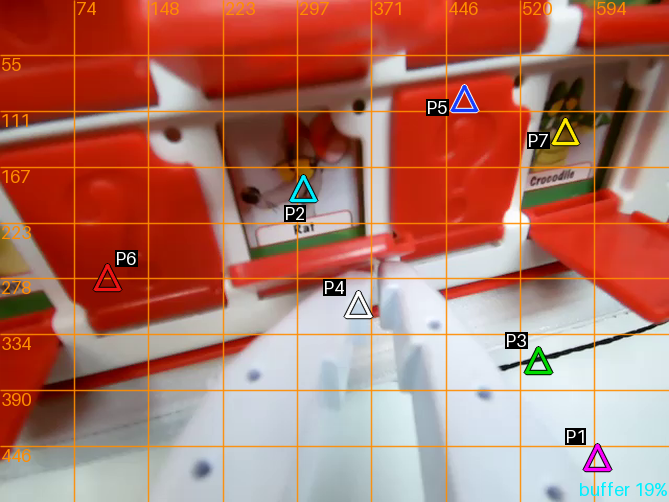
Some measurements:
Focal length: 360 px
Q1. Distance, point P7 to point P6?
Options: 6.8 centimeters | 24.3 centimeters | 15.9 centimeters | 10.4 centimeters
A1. 10.4 centimeters

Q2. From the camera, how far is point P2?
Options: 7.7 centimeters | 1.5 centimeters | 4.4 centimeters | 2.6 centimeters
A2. 7.7 centimeters

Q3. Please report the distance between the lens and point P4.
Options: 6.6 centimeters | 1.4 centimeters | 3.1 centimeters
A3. 6.6 centimeters

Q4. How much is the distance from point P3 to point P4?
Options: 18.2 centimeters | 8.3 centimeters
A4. 8.3 centimeters

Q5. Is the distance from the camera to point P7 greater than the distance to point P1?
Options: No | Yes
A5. No

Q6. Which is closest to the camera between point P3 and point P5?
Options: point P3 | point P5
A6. point P5

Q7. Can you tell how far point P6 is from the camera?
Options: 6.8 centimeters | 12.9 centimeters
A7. 6.8 centimeters

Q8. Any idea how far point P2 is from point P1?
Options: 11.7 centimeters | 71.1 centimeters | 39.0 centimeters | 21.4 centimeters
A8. 11.7 centimeters

